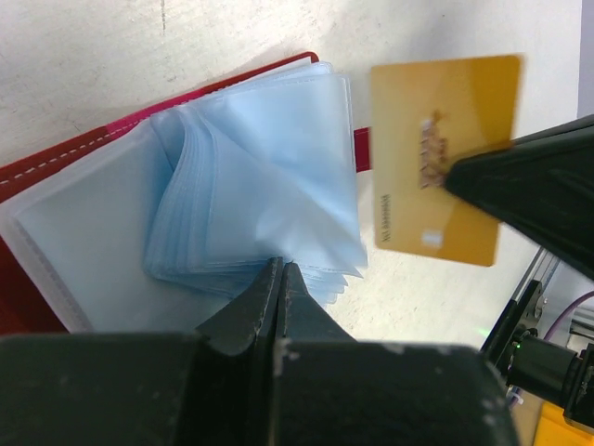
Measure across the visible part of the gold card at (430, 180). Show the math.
True size ≈ 8.2 cm
Opposite edges: (420, 253), (447, 60)
Size in the image = √((447 − 420)² + (253 − 60)²) = 195 px
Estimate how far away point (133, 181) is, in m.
0.11
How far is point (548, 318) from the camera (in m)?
0.54
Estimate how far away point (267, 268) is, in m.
0.13
